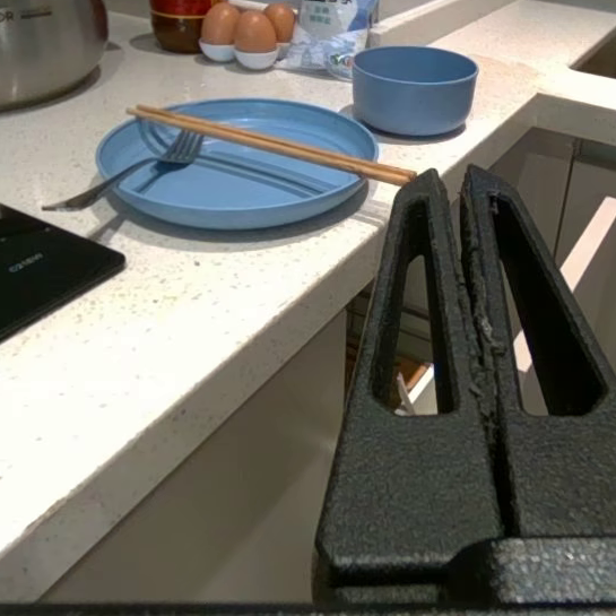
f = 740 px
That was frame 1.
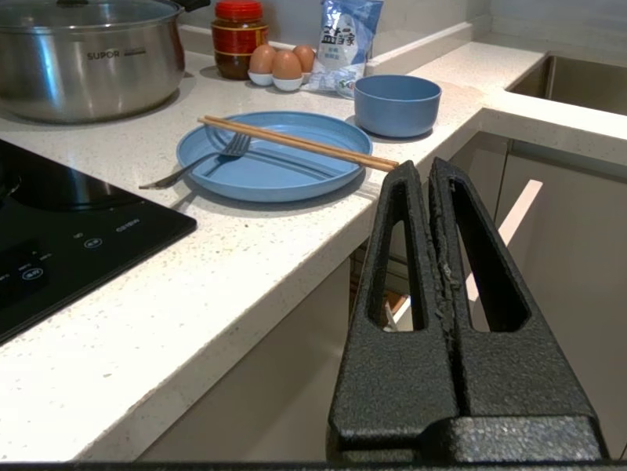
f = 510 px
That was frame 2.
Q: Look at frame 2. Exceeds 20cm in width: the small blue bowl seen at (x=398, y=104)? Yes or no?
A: No
